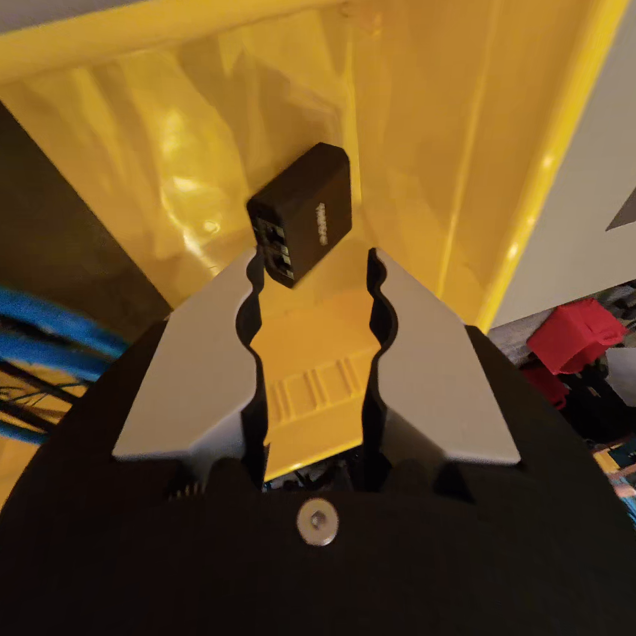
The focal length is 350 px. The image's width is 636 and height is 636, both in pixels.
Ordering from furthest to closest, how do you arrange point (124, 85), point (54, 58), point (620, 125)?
point (620, 125)
point (124, 85)
point (54, 58)

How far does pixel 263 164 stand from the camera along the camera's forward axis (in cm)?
16.3

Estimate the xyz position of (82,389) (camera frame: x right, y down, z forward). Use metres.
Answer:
(-0.163, 0.048, 0.243)

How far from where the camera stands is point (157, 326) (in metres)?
0.091

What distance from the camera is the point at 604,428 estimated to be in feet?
8.188

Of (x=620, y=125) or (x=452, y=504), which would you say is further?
(x=620, y=125)

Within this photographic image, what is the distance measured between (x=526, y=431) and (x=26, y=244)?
20.6 centimetres

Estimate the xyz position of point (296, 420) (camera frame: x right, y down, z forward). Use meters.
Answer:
(-0.014, 0.061, 0.217)

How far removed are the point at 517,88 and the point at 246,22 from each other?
0.203 ft

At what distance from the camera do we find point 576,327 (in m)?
2.070

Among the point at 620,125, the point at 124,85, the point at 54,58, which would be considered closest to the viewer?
the point at 54,58

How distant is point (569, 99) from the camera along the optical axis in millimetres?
66

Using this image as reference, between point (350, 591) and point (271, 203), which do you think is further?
point (271, 203)

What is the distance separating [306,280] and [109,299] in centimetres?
12.0

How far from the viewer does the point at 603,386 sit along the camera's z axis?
8.219 feet

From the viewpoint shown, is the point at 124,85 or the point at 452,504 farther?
the point at 124,85

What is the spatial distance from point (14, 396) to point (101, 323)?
84mm

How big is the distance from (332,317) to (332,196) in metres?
0.107

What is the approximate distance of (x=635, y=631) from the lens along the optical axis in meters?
0.048

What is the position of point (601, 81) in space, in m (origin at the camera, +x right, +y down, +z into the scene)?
(0.161, -0.135, 0.185)

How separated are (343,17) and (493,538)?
0.164m

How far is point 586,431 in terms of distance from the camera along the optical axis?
2.684m

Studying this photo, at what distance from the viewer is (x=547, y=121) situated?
71 mm
